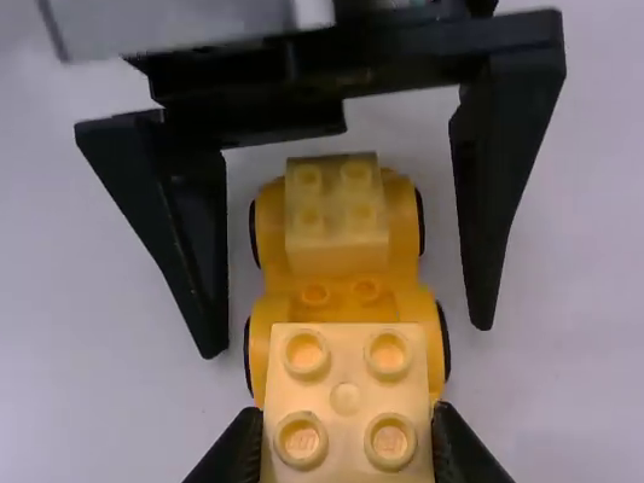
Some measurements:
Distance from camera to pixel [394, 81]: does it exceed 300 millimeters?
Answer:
No
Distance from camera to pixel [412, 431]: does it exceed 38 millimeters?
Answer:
Yes
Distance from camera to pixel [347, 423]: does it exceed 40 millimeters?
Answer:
Yes
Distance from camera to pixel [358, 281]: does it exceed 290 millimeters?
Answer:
No
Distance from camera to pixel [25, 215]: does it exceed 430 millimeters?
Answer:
No
